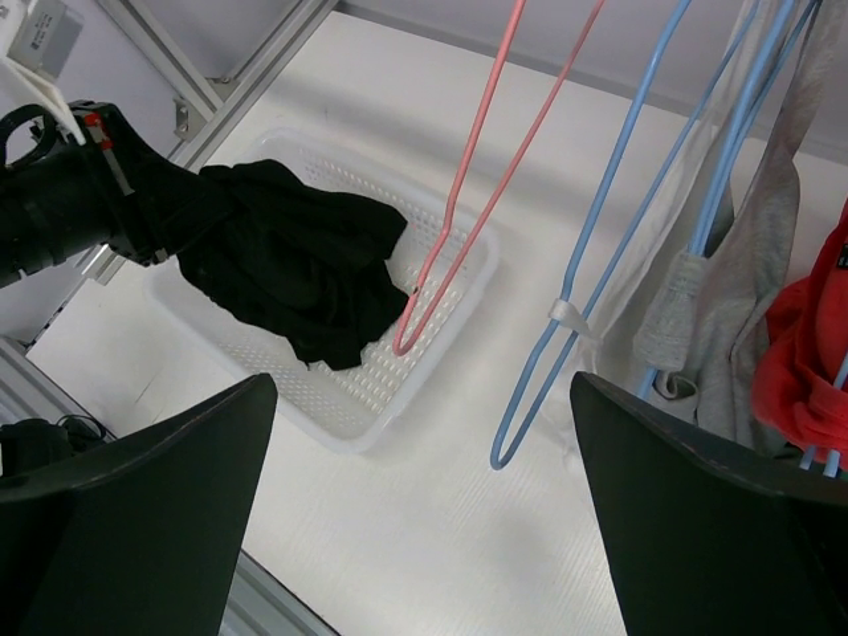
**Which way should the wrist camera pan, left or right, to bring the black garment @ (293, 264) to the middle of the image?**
Left

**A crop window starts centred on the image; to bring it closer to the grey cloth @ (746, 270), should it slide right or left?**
Right

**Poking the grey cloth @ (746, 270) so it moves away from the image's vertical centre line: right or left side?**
Left

